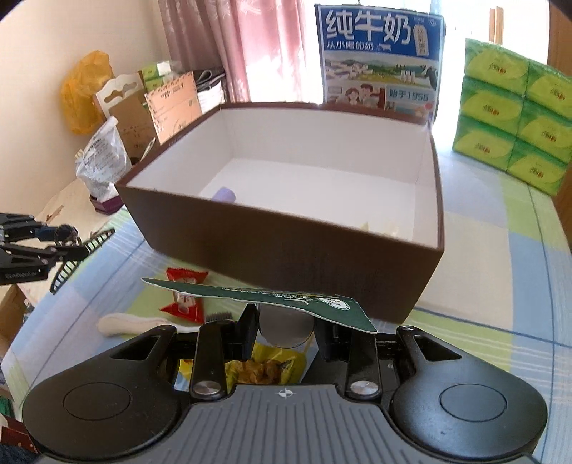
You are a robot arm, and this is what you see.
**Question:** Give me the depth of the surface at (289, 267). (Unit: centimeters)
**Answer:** About 24.1 centimetres.

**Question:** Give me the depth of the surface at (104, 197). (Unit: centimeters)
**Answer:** About 89.5 centimetres.

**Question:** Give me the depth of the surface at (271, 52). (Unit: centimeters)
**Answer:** About 122.9 centimetres.

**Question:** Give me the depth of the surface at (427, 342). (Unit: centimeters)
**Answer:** About 7.6 centimetres.

